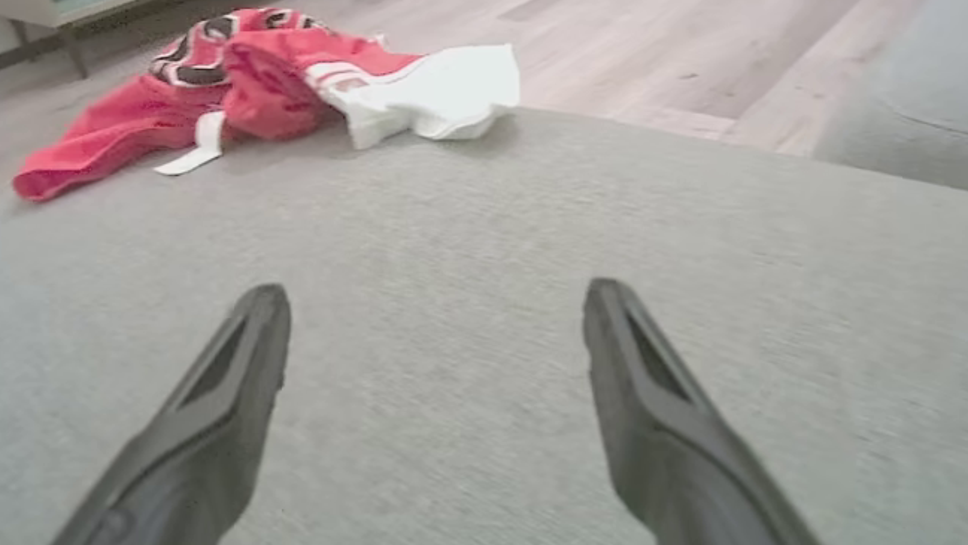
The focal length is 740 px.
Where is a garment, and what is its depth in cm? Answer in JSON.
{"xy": [263, 69], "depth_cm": 44.2}
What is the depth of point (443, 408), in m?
0.251
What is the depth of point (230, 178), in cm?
43.5
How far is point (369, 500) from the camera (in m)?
0.226
